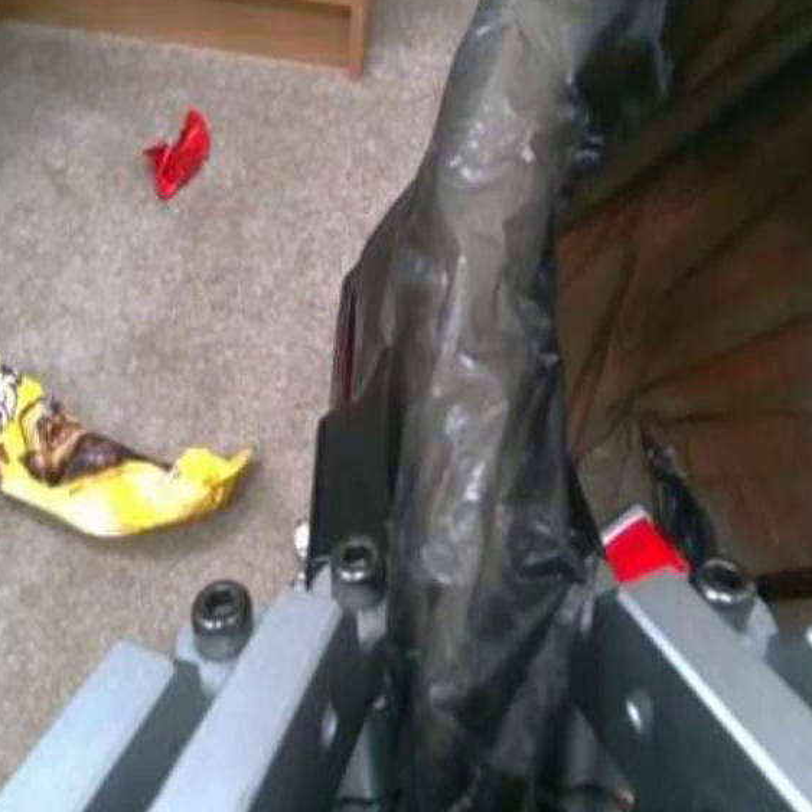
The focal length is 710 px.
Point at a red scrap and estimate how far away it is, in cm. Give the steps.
Position in the image: (175, 152)
Opposite edges: (154, 178), (208, 128)
Span in the image = sqrt((208 - 154)^2 + (178 - 128)^2) = 74 px
Real span: about 6.5 cm
Distance = focal length * real span / span in the image = 710 * 6.5 / 74 = 62.4 cm
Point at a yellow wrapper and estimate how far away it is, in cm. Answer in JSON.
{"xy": [91, 463], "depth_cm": 42.0}
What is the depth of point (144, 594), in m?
0.42
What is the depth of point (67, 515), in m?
0.41
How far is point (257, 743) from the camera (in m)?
0.08
